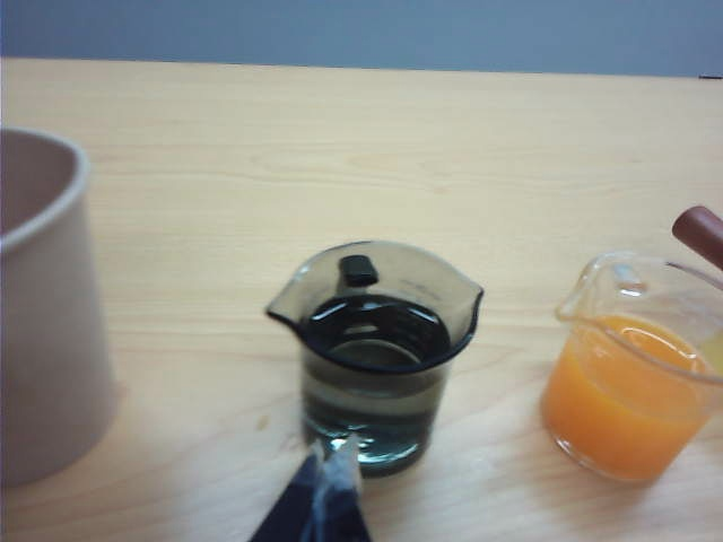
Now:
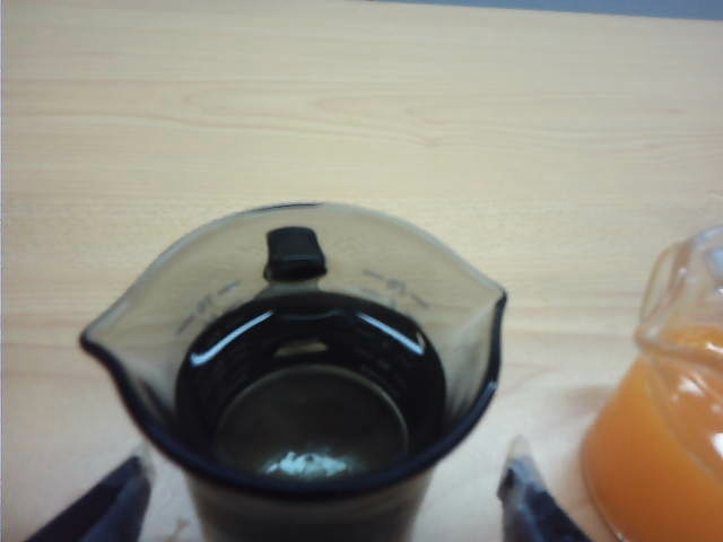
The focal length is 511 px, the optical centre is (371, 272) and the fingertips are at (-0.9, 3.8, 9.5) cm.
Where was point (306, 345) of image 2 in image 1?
[364, 326]
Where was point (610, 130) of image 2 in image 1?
[578, 177]
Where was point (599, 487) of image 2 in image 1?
[550, 419]
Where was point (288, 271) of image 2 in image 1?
[357, 281]
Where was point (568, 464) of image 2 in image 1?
[532, 407]
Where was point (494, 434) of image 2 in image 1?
[483, 389]
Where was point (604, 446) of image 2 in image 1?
[552, 392]
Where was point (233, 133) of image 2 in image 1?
[291, 186]
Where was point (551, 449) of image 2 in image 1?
[521, 398]
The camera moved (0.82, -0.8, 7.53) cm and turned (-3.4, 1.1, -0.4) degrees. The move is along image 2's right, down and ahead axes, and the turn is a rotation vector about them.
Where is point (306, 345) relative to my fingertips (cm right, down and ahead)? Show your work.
Match in image 1: (364, 326)
Lens distortion: small
Without the rotation = (364, 326) rotated by (3.4, -1.1, 0.4) degrees = (354, 295)
Shift in y = 295 − 345 = -50 px
Pixels from centre = 295 − 272 = 23 px
Depth = (focal length × move down − pixels from centre × move ahead) ÷ shift = (511 × (-0.8) − 23 × 7.53) ÷ (-50) = (-408.8 − 173.19) ÷ (-50) = -581.99 ÷ (-50) = 11.6 cm
Right of the camera = (x − centre x) × depth ÷ focal length = (306 − 371) × 11.6 ÷ 511 = -1.5 cm
Down from the camera = (y − centre y) × depth ÷ focal length = (345 − 272) × 11.6 ÷ 511 = 1.7 cm
Offset = (right, down, depth) − fingertips = (-1.5, 1.7, 11.6) − (-0.9, 3.8, 9.5) = (-0.6, -2.1, 2.1) cm
Is that point where the fingertips would close? no
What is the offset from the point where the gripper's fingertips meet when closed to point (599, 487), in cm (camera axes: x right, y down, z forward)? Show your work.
Match in image 1: (550, 419)
Lens distortion: small
Without the rotation = (550, 419) rotated by (3.4, -1.1, 0.4) degrees = (536, 387)
Shift in y = 387 − 487 = -100 px
Pixels from centre = 387 − 272 = 115 px
Depth = (focal length × move down − pixels from centre × move ahead) ÷ shift = (511 × (-0.8) − 115 × 7.53) ÷ (-100) = (-408.8 − 865.95) ÷ (-100) = -1274.75 ÷ (-100) = 12.7 cm
Right of the camera = (x − centre x) × depth ÷ focal length = (599 − 371) × 12.7 ÷ 511 = 5.7 cm
Down from the camera = (y − centre y) × depth ÷ focal length = (487 − 272) × 12.7 ÷ 511 = 5.3 cm
Offset = (right, down, depth) − fingertips = (5.7, 5.3, 12.7) − (-0.9, 3.8, 9.5) = (6.6, 1.5, 3.2) cm
Is that point where the fingertips would close? no
